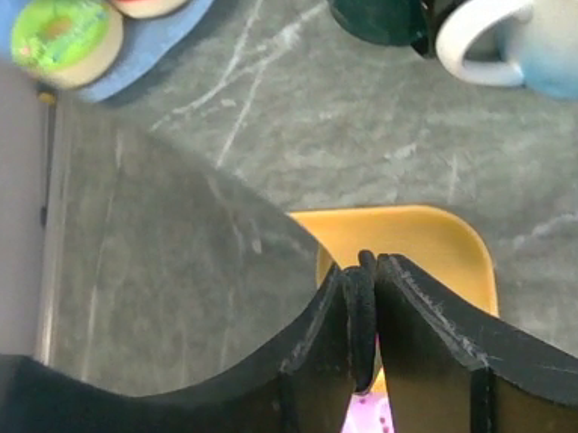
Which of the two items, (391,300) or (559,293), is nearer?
(391,300)

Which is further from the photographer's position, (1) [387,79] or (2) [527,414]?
(1) [387,79]

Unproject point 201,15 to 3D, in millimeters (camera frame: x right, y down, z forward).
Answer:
(-53, -121, 387)

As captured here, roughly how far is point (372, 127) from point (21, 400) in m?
0.325

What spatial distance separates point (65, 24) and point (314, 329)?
33.3 centimetres

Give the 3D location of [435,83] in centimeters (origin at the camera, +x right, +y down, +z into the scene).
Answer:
(8.0, -7.3, 35.7)

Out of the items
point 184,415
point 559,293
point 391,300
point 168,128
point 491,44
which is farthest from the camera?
point 168,128

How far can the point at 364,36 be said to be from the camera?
1.208 feet

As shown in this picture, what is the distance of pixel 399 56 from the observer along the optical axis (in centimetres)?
36.8

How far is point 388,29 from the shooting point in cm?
35.2

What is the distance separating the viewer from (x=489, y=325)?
9.5cm

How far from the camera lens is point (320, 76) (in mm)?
373

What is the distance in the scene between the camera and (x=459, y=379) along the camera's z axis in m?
0.082

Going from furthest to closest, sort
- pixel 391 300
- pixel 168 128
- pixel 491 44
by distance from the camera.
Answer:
1. pixel 168 128
2. pixel 491 44
3. pixel 391 300

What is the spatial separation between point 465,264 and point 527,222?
3.8 cm

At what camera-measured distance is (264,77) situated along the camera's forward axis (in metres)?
0.380

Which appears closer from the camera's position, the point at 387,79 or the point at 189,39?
the point at 387,79

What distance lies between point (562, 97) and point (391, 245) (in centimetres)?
11.5

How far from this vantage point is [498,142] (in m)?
0.339

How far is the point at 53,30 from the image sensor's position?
377 mm

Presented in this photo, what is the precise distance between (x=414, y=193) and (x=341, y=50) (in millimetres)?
99

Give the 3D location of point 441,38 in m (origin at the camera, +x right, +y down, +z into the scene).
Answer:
(0.067, -0.078, 0.286)

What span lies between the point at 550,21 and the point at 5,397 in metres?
0.288
